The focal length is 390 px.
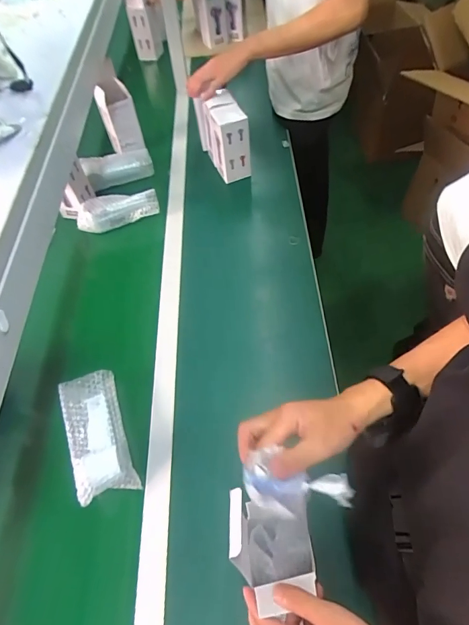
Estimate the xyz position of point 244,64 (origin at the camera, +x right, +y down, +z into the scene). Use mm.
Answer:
(24, -609, 957)

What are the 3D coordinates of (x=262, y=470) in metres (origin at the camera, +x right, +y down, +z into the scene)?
(0.023, 0.131, 0.324)

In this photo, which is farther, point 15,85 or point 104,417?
point 104,417

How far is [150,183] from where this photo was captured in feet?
3.426

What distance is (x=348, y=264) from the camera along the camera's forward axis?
1.953 metres

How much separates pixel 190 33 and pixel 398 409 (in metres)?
1.446

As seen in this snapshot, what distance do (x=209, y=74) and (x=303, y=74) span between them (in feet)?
0.835

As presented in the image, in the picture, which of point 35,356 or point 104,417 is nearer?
point 104,417

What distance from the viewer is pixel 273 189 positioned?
1.031 meters

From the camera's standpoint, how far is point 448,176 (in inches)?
61.01

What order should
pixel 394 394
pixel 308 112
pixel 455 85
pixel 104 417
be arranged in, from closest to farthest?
1. pixel 394 394
2. pixel 104 417
3. pixel 308 112
4. pixel 455 85

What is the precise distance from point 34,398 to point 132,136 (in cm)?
71.5

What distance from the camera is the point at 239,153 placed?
0.953 m

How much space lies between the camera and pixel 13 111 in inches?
15.42

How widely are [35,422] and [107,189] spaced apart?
1.933 feet

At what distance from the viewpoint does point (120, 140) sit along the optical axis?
3.507 feet

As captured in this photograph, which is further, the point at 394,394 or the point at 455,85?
the point at 455,85

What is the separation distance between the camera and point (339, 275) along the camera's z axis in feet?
6.503

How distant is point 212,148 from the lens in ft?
3.338

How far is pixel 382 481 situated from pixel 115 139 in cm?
103.9

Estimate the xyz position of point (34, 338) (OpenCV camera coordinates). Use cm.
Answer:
(-45.3, 5.9, 88.3)

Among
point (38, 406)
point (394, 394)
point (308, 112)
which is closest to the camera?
point (394, 394)

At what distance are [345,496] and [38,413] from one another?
72.7 centimetres
